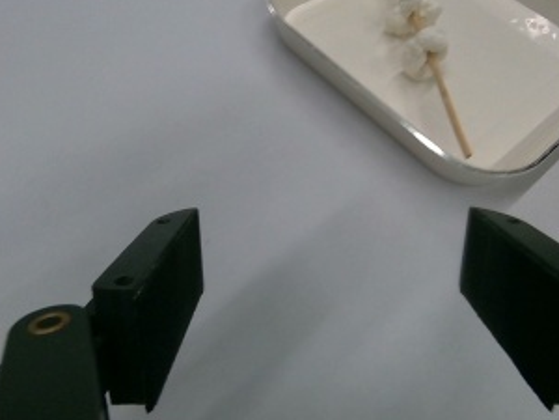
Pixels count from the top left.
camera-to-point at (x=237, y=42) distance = 20 cm.
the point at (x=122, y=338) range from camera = 7 cm.
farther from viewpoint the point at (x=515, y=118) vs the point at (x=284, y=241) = The point at (x=515, y=118).
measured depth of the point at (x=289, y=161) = 17 cm.
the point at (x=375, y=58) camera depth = 20 cm.
